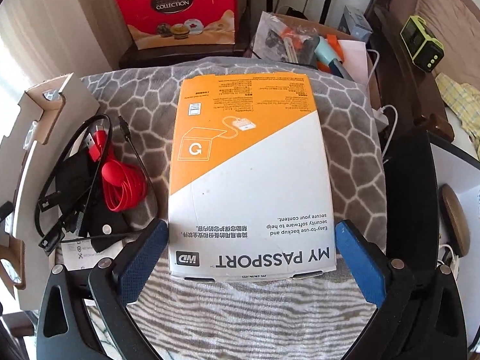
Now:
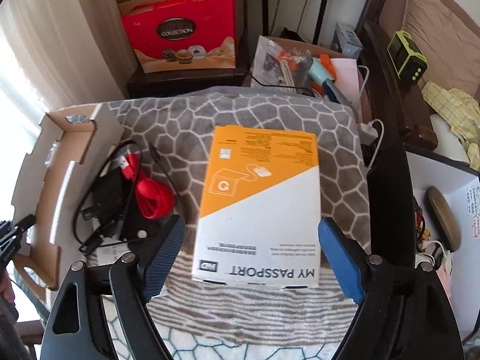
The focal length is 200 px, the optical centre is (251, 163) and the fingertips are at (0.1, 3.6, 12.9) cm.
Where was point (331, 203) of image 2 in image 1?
[344, 199]
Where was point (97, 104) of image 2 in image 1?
[68, 75]
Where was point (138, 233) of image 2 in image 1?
[102, 228]
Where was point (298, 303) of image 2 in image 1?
[295, 324]
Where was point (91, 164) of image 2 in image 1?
[57, 145]
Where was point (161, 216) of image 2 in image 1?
[128, 208]
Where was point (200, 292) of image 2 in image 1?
[174, 304]
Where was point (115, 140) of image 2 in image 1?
[87, 117]
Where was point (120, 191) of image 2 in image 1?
[85, 176]
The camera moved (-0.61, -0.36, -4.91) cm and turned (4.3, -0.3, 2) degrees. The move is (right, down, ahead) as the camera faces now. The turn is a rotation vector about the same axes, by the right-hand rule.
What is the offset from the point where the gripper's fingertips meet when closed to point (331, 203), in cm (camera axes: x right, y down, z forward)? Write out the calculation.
In image 1: (344, 199)
Lens distortion: too large to triangulate
Depth by eye ≈ 20.2 cm
Right of the camera ≈ 8.7 cm
Down from the camera ≈ 4.3 cm
Offset = (right, down, depth) − fingertips = (8.7, 4.3, 20.2) − (0.1, 3.6, 12.9) = (8.6, 0.7, 7.3) cm
Between the fingers? no
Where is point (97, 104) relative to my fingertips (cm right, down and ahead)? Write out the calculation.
In image 1: (68, 75)
Lens distortion: too large to triangulate
Depth by eye ≈ 18.3 cm
Right of the camera ≈ -19.0 cm
Down from the camera ≈ -7.3 cm
Offset = (right, down, depth) − fingertips = (-19.0, -7.3, 18.3) − (0.1, 3.6, 12.9) = (-19.1, -10.9, 5.4) cm
Between the fingers? no
